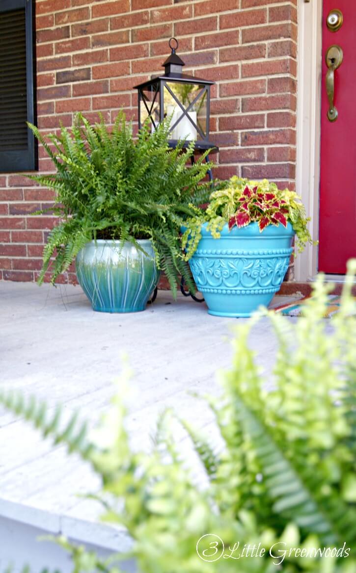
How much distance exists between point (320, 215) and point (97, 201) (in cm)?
125

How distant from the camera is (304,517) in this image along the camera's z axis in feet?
1.32

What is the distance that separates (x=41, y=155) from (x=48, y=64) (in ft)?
1.85

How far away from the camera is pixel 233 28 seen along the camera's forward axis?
305 cm

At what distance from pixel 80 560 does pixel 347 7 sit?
3084mm

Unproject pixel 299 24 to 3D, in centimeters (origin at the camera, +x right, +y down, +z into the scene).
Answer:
(61, -132, 301)

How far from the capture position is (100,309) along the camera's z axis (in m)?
2.69

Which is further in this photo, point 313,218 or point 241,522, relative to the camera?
point 313,218

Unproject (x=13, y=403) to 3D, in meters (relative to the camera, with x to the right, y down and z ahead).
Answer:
(-0.12, 0.08, 0.43)

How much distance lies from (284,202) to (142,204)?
0.59m

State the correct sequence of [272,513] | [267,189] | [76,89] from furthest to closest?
[76,89] > [267,189] > [272,513]

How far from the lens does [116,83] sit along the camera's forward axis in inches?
136

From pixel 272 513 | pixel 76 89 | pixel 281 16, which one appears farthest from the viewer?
pixel 76 89

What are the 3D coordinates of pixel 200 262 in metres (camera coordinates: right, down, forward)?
(0.09, -0.10, 2.51)

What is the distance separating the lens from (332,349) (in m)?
0.47

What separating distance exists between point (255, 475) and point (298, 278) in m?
2.71

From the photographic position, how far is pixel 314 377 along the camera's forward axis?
44cm

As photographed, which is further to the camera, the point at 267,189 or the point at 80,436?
the point at 267,189

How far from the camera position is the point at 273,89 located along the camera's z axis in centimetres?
296

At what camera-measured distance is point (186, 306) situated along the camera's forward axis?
2854 millimetres

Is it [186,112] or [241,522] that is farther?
[186,112]

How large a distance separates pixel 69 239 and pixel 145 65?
1378 millimetres

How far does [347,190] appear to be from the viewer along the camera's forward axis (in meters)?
3.05
